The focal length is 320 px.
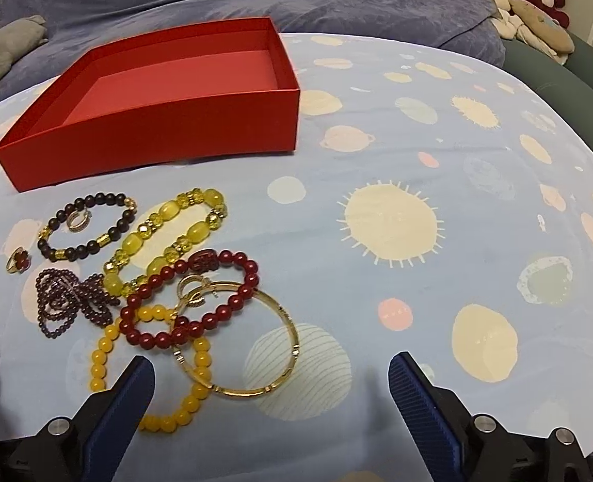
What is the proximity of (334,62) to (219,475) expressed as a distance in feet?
1.340

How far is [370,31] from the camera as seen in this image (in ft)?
2.585

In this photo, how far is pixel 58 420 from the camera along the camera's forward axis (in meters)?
0.059

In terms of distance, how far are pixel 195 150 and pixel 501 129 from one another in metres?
0.320

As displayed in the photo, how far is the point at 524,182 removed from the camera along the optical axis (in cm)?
23.8

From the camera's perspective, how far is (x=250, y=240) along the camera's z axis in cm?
17.8

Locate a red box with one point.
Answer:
[168, 97]

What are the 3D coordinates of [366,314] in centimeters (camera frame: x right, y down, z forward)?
(3.5, 3.6, 15.3)

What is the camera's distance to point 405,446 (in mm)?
113

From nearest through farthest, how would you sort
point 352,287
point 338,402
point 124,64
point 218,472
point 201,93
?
point 218,472 → point 338,402 → point 352,287 → point 201,93 → point 124,64

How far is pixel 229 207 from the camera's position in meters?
0.193

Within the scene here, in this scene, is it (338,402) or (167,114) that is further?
(167,114)

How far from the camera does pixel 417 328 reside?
0.149 meters

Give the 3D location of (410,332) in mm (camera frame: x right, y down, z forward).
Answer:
(57, 44, 148)

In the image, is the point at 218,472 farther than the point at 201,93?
No

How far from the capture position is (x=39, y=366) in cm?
11.8

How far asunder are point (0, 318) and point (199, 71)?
314mm

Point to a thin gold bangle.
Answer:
(240, 337)

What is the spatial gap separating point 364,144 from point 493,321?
158 millimetres
